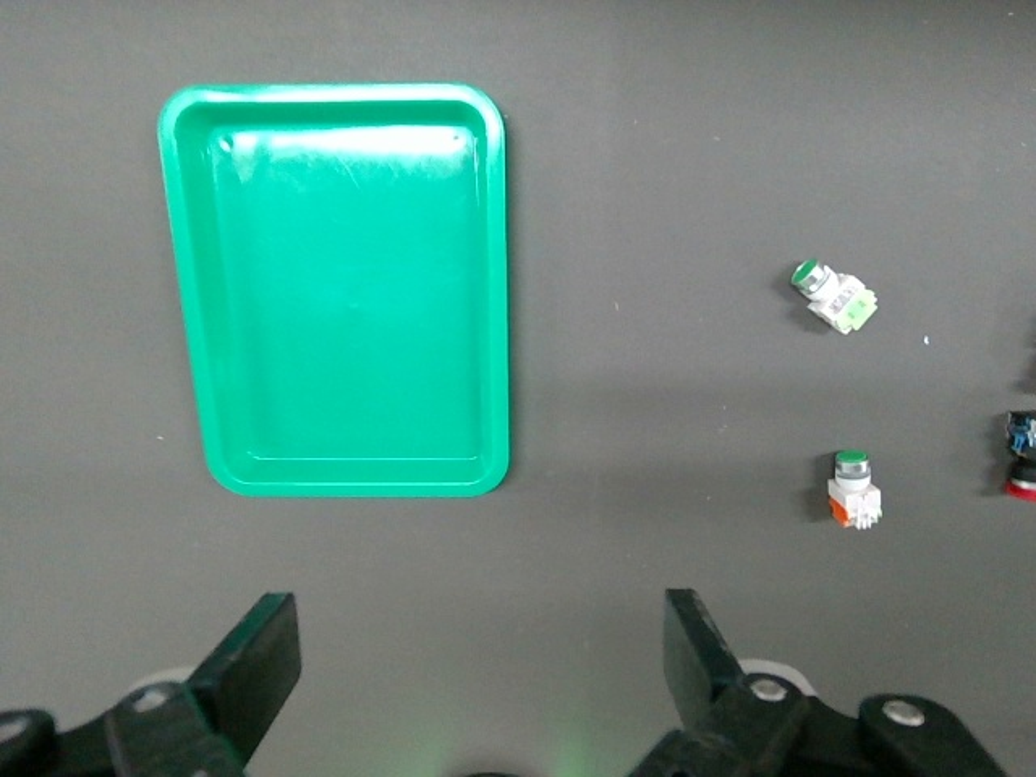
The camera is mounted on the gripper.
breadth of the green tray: 26.7 cm
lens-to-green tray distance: 53.0 cm
